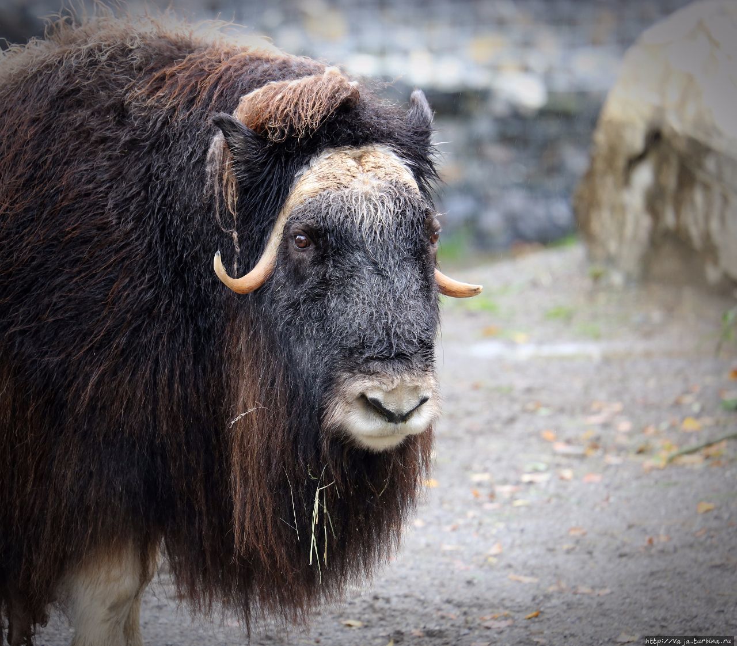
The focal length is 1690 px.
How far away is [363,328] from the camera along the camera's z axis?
523 centimetres

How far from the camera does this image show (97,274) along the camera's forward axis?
571cm

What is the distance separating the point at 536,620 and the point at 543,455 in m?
4.27

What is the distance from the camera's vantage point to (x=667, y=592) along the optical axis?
759 cm

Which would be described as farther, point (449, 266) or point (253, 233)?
point (449, 266)

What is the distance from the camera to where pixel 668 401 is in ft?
41.8

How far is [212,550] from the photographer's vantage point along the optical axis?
20.3ft

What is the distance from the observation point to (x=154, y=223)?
5836mm

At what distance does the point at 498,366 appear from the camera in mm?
15305

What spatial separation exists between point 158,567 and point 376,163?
2094mm

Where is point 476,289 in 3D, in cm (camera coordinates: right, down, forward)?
(40, -12, 630)

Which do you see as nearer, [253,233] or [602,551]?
[253,233]

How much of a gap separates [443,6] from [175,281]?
20.4m

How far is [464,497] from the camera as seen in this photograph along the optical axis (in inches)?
412

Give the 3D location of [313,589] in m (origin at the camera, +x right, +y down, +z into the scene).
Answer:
(-0.21, 1.00, 6.29)

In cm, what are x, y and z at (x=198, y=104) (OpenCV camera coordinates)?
(-61, -78, 603)

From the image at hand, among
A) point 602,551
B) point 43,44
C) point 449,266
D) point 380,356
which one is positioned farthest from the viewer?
point 449,266

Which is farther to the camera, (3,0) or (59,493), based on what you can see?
(3,0)

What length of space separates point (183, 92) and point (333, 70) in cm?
56

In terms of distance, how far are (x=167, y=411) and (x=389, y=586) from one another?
9.35 ft

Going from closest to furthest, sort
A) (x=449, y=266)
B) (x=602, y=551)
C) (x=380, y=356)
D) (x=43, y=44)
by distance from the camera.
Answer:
(x=380, y=356)
(x=43, y=44)
(x=602, y=551)
(x=449, y=266)

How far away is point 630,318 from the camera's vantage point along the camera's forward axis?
1666 cm

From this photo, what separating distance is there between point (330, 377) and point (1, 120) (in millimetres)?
1668
